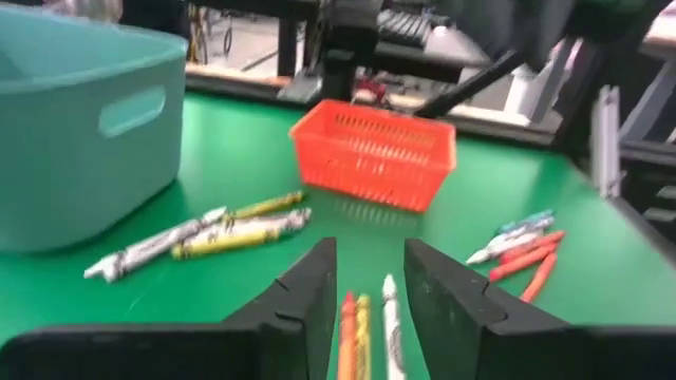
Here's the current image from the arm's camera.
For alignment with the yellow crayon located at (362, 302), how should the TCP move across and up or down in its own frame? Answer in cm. The alignment correction needed for the yellow crayon located at (362, 302) in the end effector's frame is 0.4 cm to the right and 8.8 cm down.
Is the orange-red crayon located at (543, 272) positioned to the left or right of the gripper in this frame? Going by the photo, right.
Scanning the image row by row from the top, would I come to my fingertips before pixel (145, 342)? Yes.
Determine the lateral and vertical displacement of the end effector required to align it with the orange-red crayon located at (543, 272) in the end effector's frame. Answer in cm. The alignment correction needed for the orange-red crayon located at (543, 272) in the end effector's frame is 15.0 cm to the right and 9.6 cm down.
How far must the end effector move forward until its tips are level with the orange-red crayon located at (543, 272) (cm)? That'd be 13.5 cm.
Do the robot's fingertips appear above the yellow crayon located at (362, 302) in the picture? Yes.
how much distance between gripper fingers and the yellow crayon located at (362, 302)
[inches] Around 4.9 in to the yellow crayon located at (362, 302).
